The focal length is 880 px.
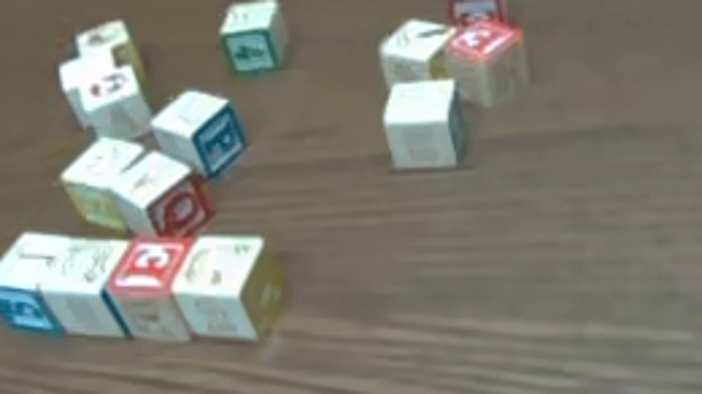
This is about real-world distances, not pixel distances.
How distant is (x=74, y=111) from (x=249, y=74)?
0.333 feet

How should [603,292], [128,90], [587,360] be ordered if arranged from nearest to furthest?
[587,360]
[603,292]
[128,90]

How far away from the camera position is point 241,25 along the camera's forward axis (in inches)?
19.50

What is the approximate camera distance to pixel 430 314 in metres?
0.343

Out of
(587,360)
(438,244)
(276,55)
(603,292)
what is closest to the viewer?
(587,360)

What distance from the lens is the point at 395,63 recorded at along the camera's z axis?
0.440 meters

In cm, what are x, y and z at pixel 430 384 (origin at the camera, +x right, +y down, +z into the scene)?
(2.9, 6.7, 32.0)

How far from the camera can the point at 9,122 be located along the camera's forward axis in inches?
21.11

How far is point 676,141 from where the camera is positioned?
38.1cm

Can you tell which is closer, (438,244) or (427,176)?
(438,244)

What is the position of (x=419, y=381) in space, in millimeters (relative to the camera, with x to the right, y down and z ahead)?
(25, 67, 321)

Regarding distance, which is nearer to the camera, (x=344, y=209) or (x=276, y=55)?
(x=344, y=209)

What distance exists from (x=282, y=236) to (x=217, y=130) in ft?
0.236

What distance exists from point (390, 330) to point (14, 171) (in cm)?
26.2

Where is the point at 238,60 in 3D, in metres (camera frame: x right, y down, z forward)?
(-0.064, -0.079, 0.505)

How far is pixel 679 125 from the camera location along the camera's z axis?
0.388 meters

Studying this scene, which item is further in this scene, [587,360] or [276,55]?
[276,55]

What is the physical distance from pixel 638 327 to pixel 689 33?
0.194 m

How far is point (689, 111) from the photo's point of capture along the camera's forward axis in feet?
1.295

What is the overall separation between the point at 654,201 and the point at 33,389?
26.6 cm

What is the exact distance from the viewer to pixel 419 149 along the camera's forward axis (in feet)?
1.316

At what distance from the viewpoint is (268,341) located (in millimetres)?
353

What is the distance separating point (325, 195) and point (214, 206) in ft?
0.181
